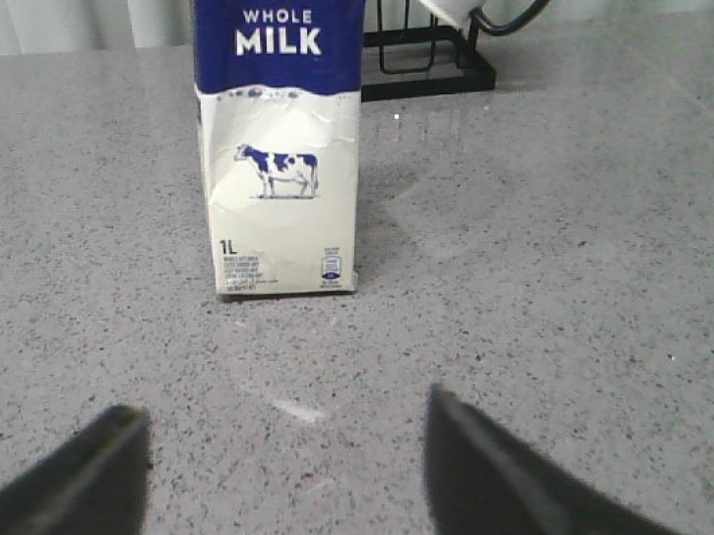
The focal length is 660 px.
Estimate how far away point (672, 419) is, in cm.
28.0
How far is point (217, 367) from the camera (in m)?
0.32
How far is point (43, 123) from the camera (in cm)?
55.3
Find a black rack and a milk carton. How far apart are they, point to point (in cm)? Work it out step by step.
Black rack: pixel (449, 68), depth ≈ 59.1 cm
Milk carton: pixel (278, 64), depth ≈ 28.0 cm
Gap in the image plane ≈ 18.1 cm
Depth gap = 59.1 - 28.0 = 31.1 cm
Total distance = √(gap in the image plane² + depth gap²) = √(18.1² + 31.1²) = 36.0 cm
